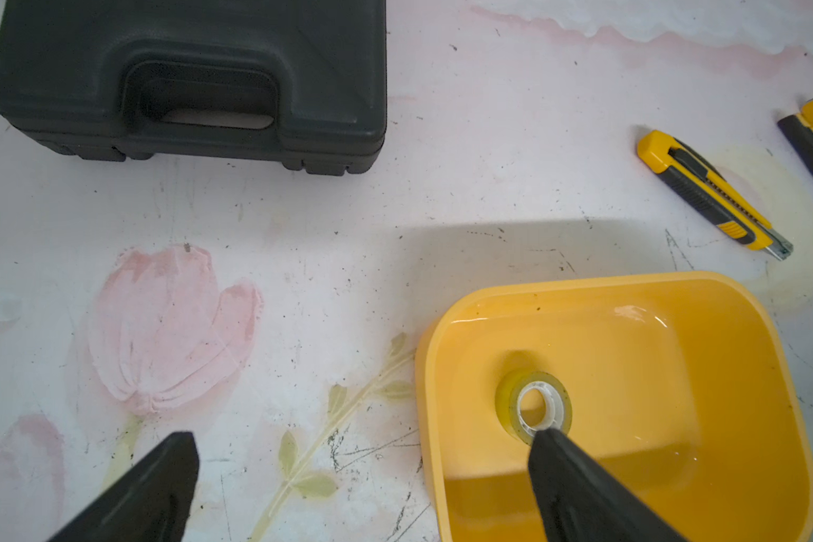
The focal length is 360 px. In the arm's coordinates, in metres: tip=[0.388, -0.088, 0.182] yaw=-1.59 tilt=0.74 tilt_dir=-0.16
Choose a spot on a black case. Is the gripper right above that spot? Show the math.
Black case: pixel (143, 28)
Going straight down, the gripper lands at: (335, 389)
Offset right in the image ≈ -0.124 m
Offset up in the image ≈ 0.201 m
Image right, in the arm's axes = (cos(yaw), sin(yaw)) = (cos(-1.59), sin(-1.59)) = (-0.019, -1.000)
Image up, in the arm's axes = (-sin(yaw), cos(yaw)) = (1.000, -0.019)
Move = offset right × image right + offset up × image up = -0.124 × (-0.019, -1.000) + 0.201 × (1.000, -0.019) = (0.203, 0.120) m
New position = tip + move = (0.388, -0.088) + (0.203, 0.120) = (0.591, 0.032) m
Length of the move = √(0.203² + 0.120²) = 0.236 m
Lined up (within 0.02 m)? 0.236 ≥ 0.02, so no
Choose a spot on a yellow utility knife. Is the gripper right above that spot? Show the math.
Yellow utility knife: pixel (671, 158)
Going straight down, the gripper lands at: (335, 389)
Offset right in the image ≈ 0.286 m
Offset up in the image ≈ 0.176 m
Image right, in the arm's axes = (cos(yaw), sin(yaw)) = (cos(-1.59), sin(-1.59)) = (-0.019, -1.000)
Image up, in the arm's axes = (-sin(yaw), cos(yaw)) = (1.000, -0.019)
Move = offset right × image right + offset up × image up = 0.286 × (-0.019, -1.000) + 0.176 × (1.000, -0.019) = (0.171, -0.289) m
New position = tip + move = (0.388, -0.088) + (0.171, -0.289) = (0.559, -0.377) m
Length of the move = √(0.171² + (-0.289)²) = 0.336 m
Lined up (within 0.02 m)? 0.336 ≥ 0.02, so no
